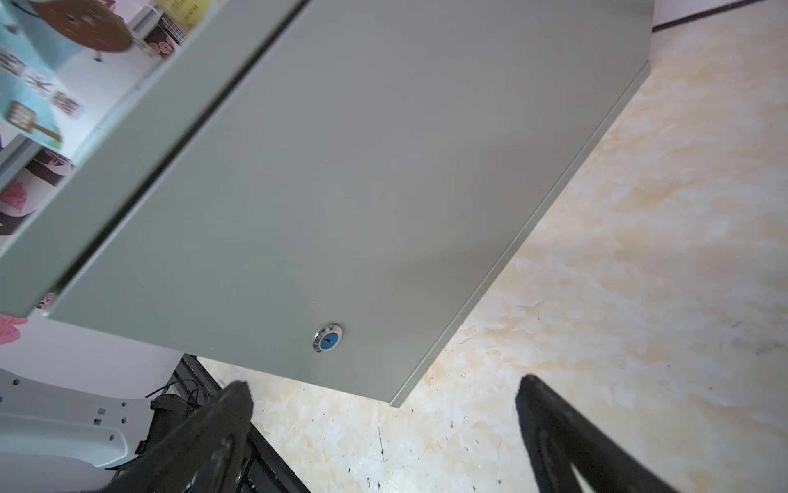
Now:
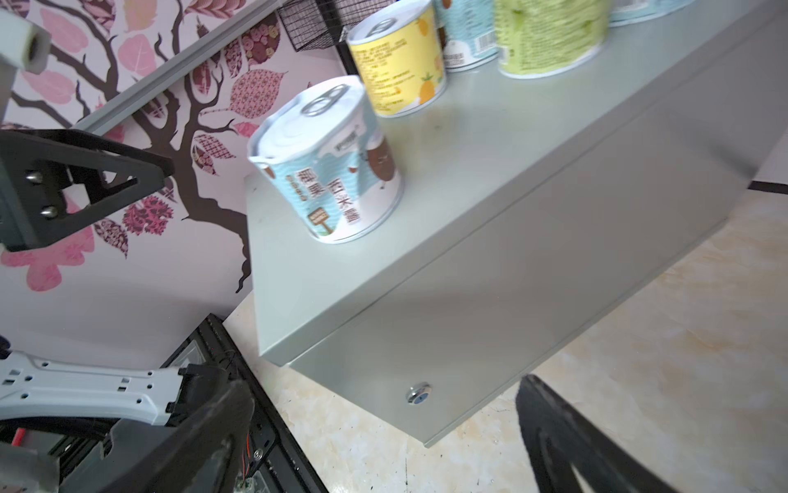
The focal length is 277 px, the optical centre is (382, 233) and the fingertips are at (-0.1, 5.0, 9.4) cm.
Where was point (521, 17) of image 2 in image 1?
out of view
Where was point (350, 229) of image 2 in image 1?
[79, 127]
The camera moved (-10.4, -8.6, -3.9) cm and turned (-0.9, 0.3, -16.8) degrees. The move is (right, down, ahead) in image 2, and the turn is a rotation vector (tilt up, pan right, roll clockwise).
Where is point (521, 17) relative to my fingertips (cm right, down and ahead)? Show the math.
Match in image 1: out of view, so can't triangulate
Depth by eye: about 18.5 cm
Right of the camera: about 9.3 cm
Down from the camera: about -13.6 cm
From the fingertips = (right, down, depth) - fingertips = (9.3, -13.6, 18.5) - (-0.1, 5.0, 9.4) = (9.4, -18.6, 9.1) cm
If I closed now, would that point be between the fingertips? no
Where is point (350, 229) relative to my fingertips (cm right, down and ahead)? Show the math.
Match in image 1: (79, 127)
Lens distortion: small
Without the rotation = (79, 127) rotated by (0.9, -0.3, 16.8) degrees = (118, 37)
Parallax in x = 118 - 350 = -232 px
Pixels from centre = 118 - 382 = -264 px
Depth = (focal length * move right - pixels from centre * move ahead) / parallax = (277 * (-10.4) - (-264) * (-3.9)) / (-232) = (-2880.8 - 1029.6) / (-232) = -3910.4 / (-232) = 16.9 cm
Right of the camera = (x - centre x) * depth / focal length = (350 - 382) * 16.9 / 277 = -2.0 cm
Down from the camera = (y - centre y) * depth / focal length = (229 - 233) * 16.9 / 277 = -0.2 cm
From the fingertips = (right, down, depth) - fingertips = (-2.0, -0.2, 16.9) - (-0.1, 5.0, 9.4) = (-1.9, -5.2, 7.5) cm
If I closed now, would that point be between the fingertips? no
